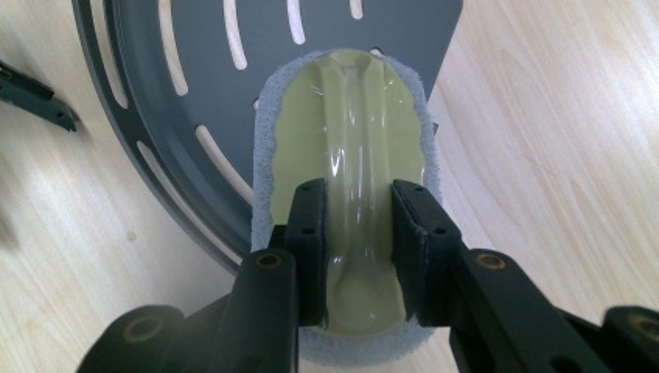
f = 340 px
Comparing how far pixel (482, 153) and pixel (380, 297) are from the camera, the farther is pixel (482, 153).
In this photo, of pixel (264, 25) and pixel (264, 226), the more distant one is pixel (264, 25).
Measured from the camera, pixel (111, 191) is 21cm away.
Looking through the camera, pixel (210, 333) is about 6cm away.
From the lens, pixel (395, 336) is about 10cm away.
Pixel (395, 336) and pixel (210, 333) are 6cm apart.
